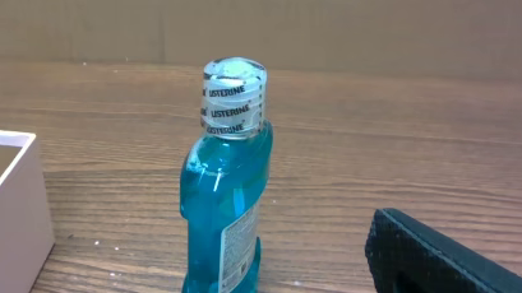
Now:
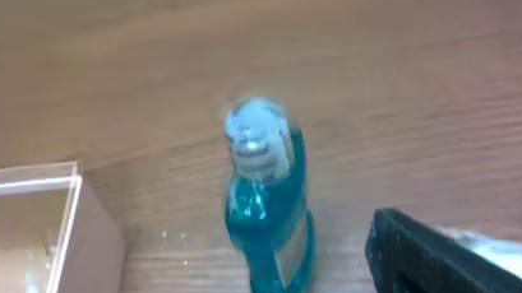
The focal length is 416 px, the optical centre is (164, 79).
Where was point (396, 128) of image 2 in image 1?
[353, 195]
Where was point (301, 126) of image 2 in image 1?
hidden
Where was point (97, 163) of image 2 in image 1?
[45, 168]
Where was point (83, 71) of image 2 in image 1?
[56, 91]
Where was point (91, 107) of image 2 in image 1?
[54, 121]
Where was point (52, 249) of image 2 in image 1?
out of view
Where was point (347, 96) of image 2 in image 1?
[310, 161]
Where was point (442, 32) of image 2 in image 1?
[403, 130]
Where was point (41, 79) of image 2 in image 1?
[12, 89]
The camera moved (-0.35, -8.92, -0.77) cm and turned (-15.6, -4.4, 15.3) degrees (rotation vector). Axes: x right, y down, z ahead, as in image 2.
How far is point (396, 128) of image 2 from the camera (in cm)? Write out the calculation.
Same point in image 1: (353, 195)
Lens distortion: small
Without the rotation = (353, 195) rotated by (15.6, 4.4, -15.3) degrees = (398, 24)
Shift in y = 24 - 128 = -104 px
Pixels from centre = 24 - 79 = -55 px
Depth = (focal length * move down - pixels from centre * move ahead) / shift = (416 * (-8.92) - (-55) * (-0.77)) / (-104) = (-3710.72 - 42.35) / (-104) = -3753.07 / (-104) = 36.1 cm
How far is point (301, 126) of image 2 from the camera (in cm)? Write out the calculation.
Same point in image 1: hidden, so can't triangulate
Estimated depth: about 39.4 cm
